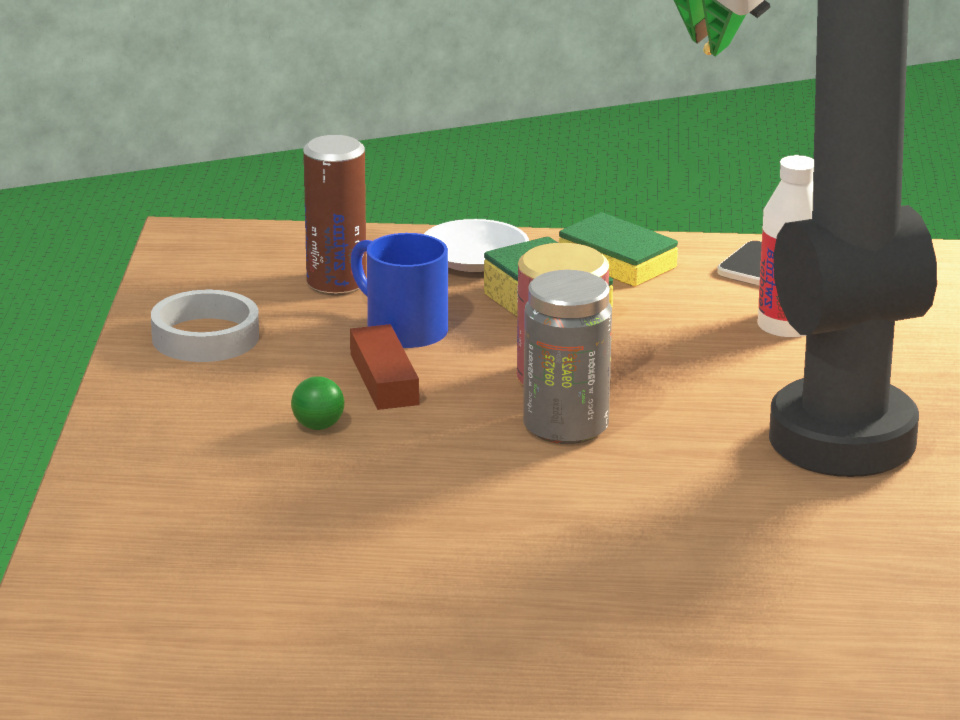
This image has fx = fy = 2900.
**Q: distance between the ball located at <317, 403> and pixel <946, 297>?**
2.0 ft

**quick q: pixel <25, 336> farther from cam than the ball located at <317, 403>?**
yes

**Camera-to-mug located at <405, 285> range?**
8.0 ft

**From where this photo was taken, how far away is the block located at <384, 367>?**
7.8 ft

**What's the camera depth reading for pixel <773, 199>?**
8.0 ft

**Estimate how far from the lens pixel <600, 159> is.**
16.6 ft

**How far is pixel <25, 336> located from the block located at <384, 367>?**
7.0 ft

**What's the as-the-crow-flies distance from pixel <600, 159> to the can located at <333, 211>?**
8.5 ft

